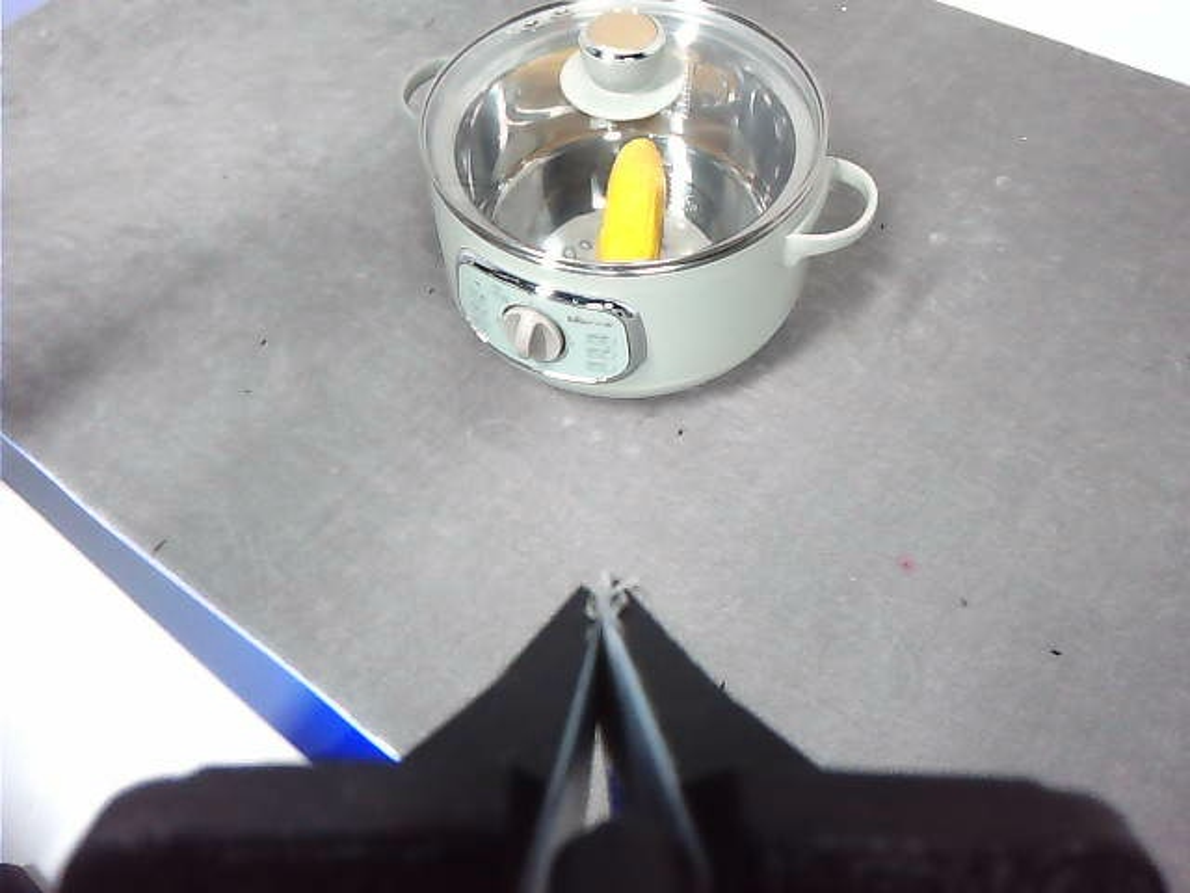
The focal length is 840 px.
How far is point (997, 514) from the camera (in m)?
0.509
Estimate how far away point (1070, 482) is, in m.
0.519
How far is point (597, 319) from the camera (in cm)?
46.0
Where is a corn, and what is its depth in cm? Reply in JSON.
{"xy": [636, 199], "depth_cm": 55.0}
